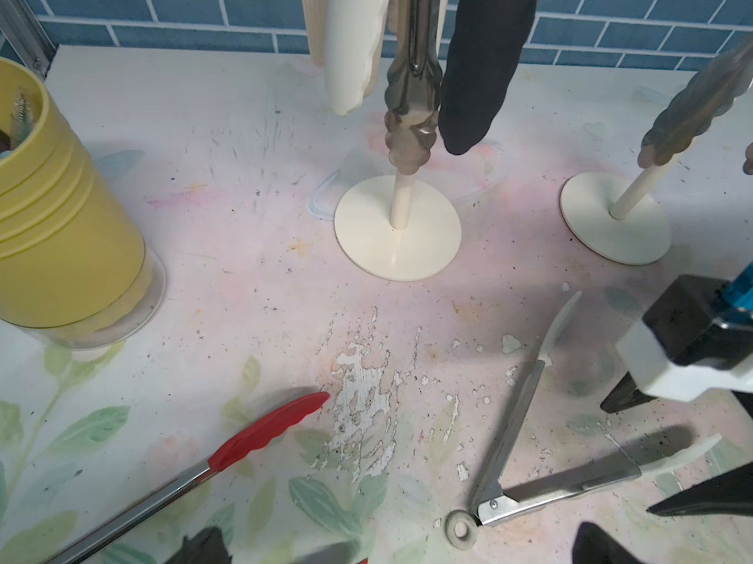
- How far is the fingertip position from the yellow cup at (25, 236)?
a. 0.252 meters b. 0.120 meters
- a.
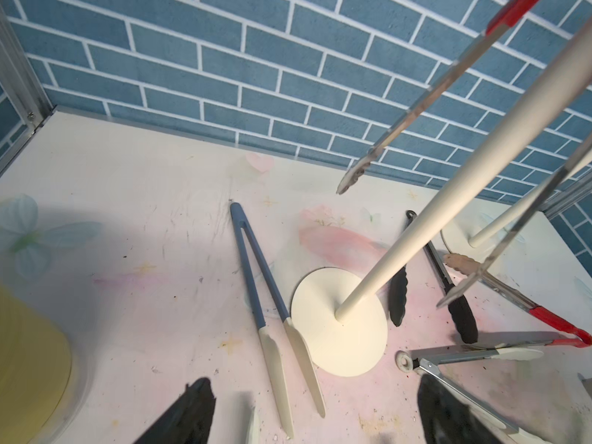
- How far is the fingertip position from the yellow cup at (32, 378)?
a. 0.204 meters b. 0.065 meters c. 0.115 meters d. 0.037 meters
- a.
